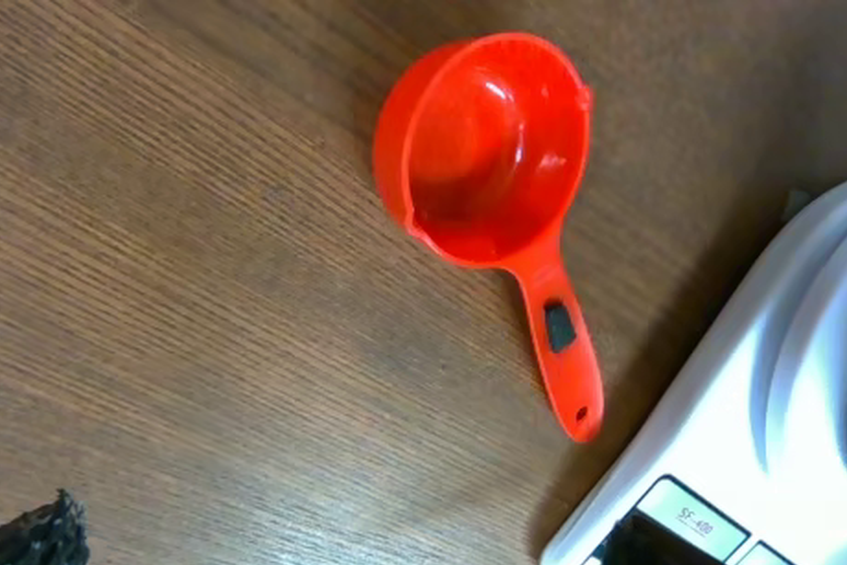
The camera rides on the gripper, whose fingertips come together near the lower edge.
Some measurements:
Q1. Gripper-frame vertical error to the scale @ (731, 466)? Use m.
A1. 0.073 m down

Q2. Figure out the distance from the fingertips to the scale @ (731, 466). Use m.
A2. 0.196 m

